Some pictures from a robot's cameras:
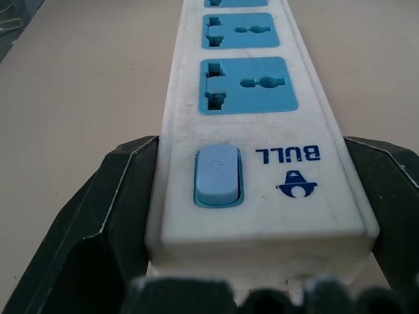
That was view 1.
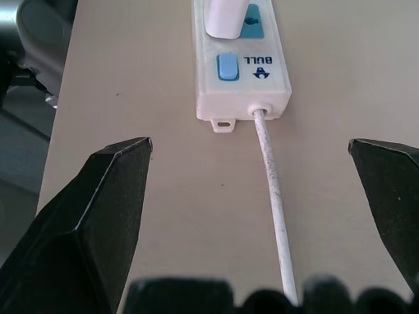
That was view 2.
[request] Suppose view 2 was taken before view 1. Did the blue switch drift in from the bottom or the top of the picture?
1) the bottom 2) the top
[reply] 2) the top
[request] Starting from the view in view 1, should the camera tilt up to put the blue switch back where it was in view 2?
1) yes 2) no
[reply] 2) no
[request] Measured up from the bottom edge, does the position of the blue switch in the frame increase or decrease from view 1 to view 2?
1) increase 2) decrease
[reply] 1) increase
